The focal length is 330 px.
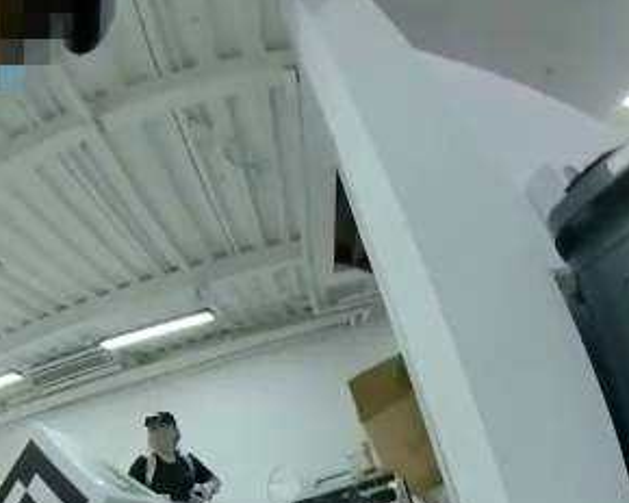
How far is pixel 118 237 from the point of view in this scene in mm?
2547

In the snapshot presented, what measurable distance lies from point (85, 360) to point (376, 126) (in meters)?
4.358

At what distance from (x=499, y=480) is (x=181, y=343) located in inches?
168.06

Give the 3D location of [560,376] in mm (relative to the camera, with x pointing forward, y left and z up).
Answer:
(392, -381, -174)

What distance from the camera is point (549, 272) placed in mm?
496

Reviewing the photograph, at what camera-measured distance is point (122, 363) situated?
12.302ft

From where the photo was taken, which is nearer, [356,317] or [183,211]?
[183,211]

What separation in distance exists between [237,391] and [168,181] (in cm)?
255.7

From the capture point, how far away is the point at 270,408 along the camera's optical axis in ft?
11.721

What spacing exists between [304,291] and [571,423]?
352.3 cm

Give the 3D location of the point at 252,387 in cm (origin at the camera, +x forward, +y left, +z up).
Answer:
(373.3, 79.0, -157.8)

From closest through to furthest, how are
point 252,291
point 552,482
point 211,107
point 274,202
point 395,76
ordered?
point 552,482, point 395,76, point 211,107, point 274,202, point 252,291

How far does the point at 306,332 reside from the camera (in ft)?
13.081

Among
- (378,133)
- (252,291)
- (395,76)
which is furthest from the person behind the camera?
(252,291)

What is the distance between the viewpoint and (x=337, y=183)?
2376 mm

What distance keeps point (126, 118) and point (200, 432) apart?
131.73 inches

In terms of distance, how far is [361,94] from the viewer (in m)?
0.750

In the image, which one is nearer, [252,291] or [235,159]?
[235,159]

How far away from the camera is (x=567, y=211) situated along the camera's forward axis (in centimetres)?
46.7

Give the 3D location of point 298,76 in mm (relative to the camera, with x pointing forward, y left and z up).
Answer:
(1702, 101, 887)

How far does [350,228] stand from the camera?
302.5cm

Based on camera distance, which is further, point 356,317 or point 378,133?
point 356,317

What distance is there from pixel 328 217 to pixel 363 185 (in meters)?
1.882
